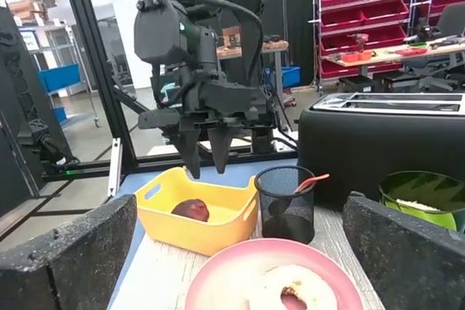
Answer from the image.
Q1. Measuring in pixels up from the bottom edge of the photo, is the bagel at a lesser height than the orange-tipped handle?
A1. yes

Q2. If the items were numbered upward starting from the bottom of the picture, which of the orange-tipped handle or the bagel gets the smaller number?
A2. the bagel

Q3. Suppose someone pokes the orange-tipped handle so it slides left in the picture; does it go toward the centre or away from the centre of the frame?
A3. toward the centre

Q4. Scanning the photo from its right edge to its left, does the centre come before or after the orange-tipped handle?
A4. after

